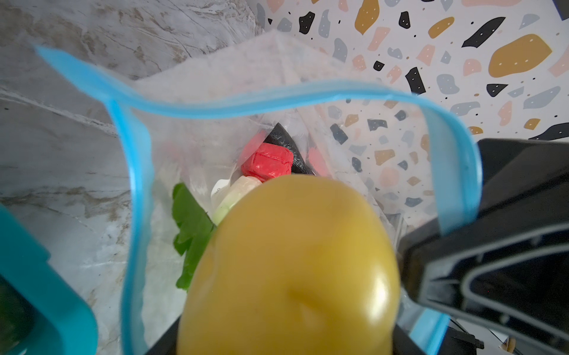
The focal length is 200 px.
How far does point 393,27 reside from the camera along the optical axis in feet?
1.235

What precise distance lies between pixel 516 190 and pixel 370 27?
453 millimetres

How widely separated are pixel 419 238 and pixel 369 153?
1.723 ft

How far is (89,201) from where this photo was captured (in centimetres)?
20.0

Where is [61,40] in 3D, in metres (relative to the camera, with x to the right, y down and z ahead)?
(-0.238, -0.150, 0.218)

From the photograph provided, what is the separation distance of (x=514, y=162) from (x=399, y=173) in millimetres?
504

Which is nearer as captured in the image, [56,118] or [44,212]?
[44,212]

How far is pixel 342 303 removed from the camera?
5.7 cm

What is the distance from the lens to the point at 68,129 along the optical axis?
0.204 m

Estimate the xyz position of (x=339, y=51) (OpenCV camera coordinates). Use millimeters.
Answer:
(129, -281, 442)

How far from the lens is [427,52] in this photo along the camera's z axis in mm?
374

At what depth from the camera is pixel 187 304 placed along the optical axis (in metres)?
0.067

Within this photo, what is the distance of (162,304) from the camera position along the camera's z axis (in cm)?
21.5

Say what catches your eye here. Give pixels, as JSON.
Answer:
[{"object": "red pepper", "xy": [267, 162]}, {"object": "yellow potato", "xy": [289, 264]}, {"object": "dark eggplant", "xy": [283, 138]}, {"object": "light blue zipper", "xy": [277, 98]}]

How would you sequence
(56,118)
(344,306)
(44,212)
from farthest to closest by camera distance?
1. (56,118)
2. (44,212)
3. (344,306)

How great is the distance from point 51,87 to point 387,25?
50.8 cm

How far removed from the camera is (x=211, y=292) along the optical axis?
6.3 centimetres
